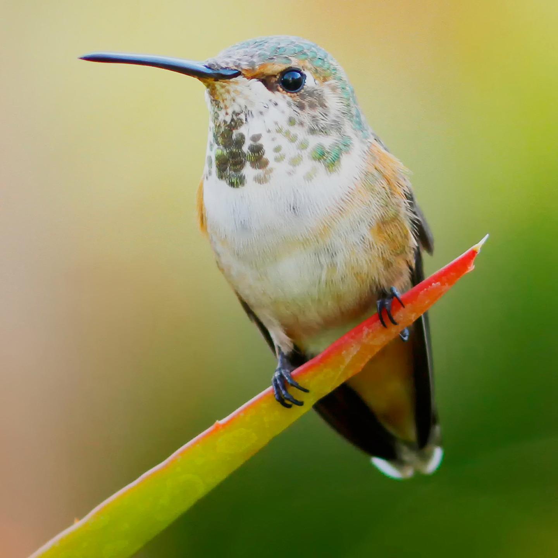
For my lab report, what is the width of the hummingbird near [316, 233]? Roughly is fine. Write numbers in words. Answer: one inch
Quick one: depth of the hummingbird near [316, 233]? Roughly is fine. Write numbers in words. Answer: four inches
